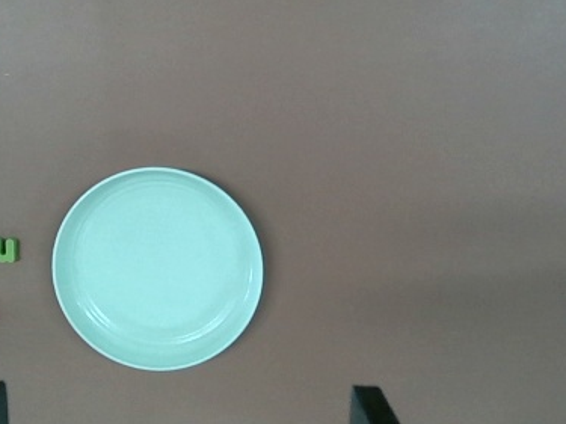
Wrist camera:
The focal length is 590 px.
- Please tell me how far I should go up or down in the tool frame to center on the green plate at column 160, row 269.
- 6.7 cm down.
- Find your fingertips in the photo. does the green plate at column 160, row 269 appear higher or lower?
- Higher.
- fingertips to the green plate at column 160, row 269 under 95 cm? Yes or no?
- Yes.
